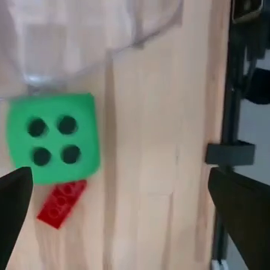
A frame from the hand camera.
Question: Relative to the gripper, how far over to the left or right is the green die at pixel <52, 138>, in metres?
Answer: It's 0.052 metres to the left.

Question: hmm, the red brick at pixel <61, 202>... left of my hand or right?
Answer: left

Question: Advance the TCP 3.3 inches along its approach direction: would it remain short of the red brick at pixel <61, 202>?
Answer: yes

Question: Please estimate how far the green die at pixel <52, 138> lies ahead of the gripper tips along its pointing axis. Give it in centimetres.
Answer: The green die at pixel <52, 138>: 9.9 centimetres.

